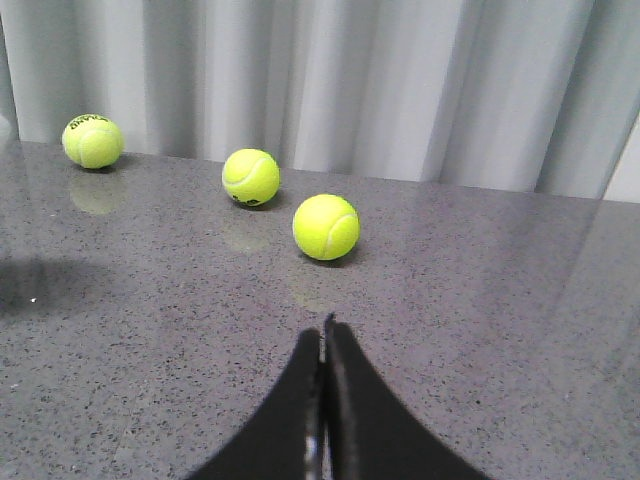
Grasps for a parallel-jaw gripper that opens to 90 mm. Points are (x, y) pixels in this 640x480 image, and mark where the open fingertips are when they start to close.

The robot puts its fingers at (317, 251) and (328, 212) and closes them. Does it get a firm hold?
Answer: Yes

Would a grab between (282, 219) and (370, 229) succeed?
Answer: Yes

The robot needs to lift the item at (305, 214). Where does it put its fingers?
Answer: [[286, 214], [362, 245]]

